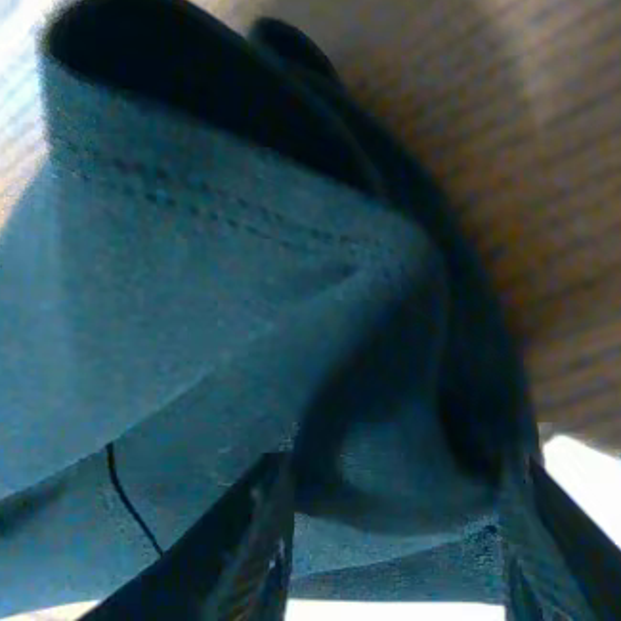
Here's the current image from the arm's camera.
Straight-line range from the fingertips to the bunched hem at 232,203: 51mm.
